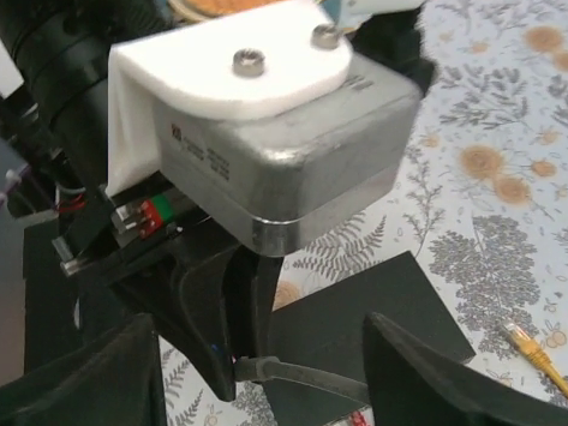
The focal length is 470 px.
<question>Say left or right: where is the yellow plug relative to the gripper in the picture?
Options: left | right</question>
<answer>right</answer>
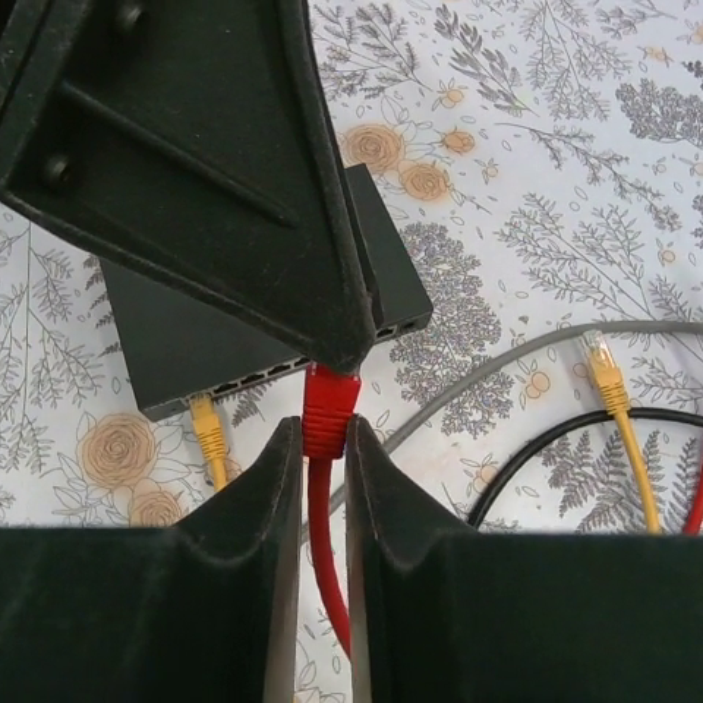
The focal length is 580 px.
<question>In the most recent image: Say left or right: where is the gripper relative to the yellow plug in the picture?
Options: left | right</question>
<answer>left</answer>
